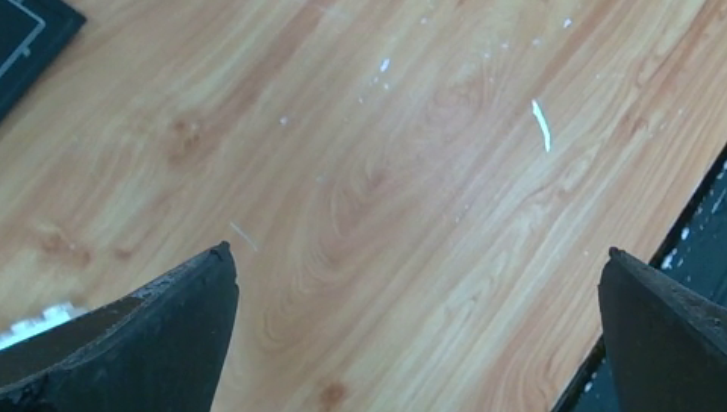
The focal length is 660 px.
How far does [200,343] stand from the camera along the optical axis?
12.9 centimetres

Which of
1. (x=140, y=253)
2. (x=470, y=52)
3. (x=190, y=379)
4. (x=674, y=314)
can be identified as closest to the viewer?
(x=674, y=314)

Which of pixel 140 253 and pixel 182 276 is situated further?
pixel 140 253

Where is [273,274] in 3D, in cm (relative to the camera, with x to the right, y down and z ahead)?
(-5.1, 3.9, 38.5)

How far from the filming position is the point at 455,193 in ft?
1.314

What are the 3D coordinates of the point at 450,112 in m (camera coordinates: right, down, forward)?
(0.055, -0.058, 0.404)

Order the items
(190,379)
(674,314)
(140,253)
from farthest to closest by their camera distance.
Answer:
(140,253)
(190,379)
(674,314)

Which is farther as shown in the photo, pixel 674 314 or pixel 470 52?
pixel 470 52

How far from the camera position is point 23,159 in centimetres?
37.4

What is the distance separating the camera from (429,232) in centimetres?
39.7

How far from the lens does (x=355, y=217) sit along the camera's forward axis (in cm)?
39.3

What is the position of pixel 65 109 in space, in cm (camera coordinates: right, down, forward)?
(-16.5, -5.4, 37.8)

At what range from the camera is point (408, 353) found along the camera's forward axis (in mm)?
390

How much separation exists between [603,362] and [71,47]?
368 mm

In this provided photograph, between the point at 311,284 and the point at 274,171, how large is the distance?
0.225 ft

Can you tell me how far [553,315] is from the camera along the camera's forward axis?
402 mm

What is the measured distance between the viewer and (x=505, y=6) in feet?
1.355

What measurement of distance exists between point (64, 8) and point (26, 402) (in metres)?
0.338

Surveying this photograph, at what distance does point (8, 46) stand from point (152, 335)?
1.026ft

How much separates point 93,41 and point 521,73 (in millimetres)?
256

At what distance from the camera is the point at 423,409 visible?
1.276 feet

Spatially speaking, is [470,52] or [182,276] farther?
[470,52]

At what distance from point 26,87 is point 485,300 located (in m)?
0.281
